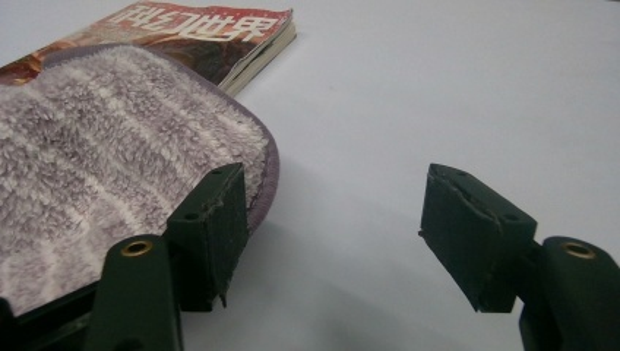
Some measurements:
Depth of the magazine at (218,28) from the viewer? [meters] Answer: Somewhere near 0.266 m.
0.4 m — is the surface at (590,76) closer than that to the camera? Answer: Yep.
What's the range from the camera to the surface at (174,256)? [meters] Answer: Looks like 0.069 m.
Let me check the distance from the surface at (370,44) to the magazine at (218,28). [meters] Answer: Roughly 0.129 m in a straight line.
